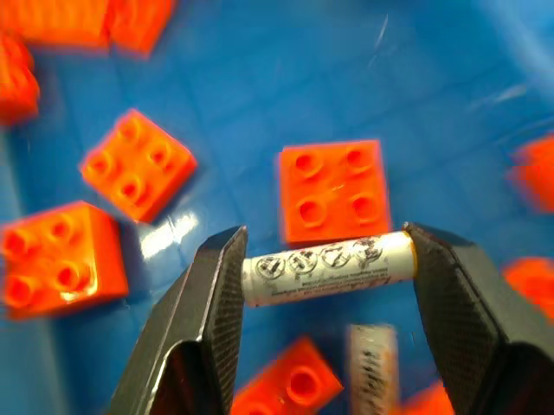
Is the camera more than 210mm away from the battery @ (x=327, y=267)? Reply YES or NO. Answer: NO
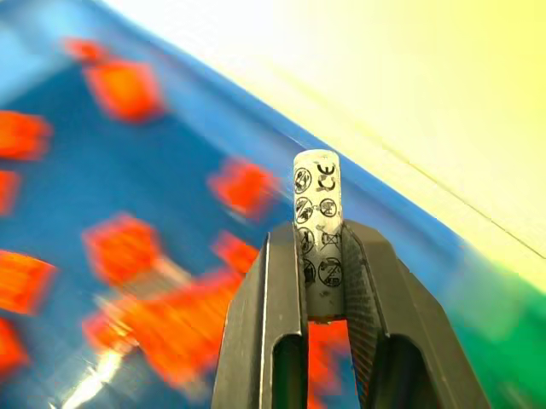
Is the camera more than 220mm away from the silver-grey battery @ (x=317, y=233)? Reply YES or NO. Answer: NO
